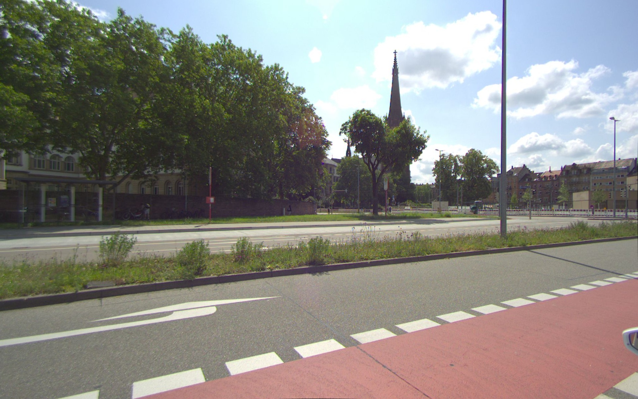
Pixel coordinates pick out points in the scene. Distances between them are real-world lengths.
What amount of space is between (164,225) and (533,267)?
17508 mm

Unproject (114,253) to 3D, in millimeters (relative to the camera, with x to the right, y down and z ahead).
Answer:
(-4105, 980, 6492)

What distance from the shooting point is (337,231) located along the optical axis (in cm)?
1704

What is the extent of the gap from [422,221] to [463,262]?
18.3 metres

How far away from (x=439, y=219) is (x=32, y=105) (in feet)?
102

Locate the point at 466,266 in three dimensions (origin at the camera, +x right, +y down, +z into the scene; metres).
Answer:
(3.35, 1.42, 7.57)

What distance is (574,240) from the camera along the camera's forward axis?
493 inches

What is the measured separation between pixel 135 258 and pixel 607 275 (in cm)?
957

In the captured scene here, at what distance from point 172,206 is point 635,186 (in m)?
81.5

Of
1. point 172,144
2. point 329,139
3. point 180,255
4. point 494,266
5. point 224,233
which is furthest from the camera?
point 329,139

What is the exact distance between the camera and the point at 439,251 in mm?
8844

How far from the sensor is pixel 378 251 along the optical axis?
8.19 metres

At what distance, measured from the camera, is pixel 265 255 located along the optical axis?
7562mm

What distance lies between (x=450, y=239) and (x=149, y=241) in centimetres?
1121

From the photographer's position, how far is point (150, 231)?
17009 mm

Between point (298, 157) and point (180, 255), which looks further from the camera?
point (298, 157)

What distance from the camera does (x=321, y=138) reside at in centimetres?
4557

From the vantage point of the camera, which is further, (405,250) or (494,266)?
(405,250)

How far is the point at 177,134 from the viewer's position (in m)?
25.5

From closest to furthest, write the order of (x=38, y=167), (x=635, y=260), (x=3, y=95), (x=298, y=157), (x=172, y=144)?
(x=635, y=260) → (x=3, y=95) → (x=172, y=144) → (x=298, y=157) → (x=38, y=167)

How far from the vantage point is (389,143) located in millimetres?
33151

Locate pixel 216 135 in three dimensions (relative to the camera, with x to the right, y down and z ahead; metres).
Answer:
(-10.29, -6.26, 32.11)

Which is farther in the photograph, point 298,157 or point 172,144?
point 298,157
